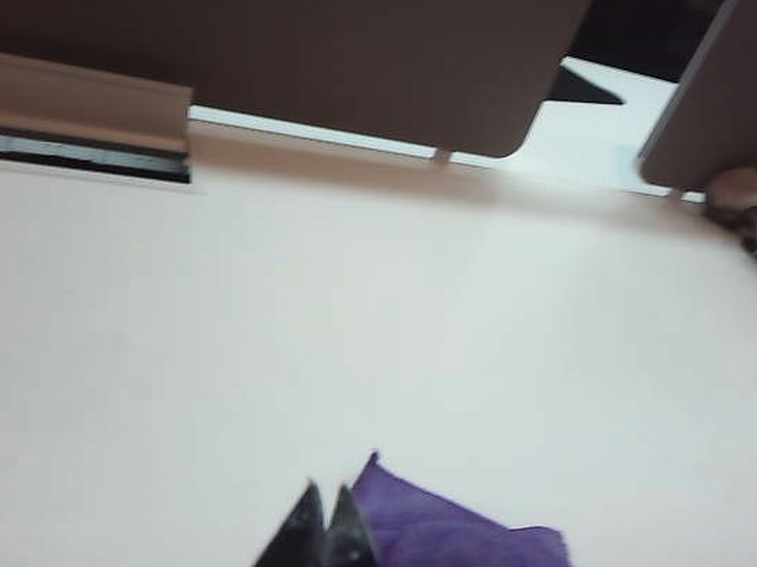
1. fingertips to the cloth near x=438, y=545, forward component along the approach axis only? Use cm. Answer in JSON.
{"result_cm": 15.4}
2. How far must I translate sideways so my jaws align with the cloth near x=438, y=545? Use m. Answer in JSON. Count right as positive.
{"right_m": 0.033}
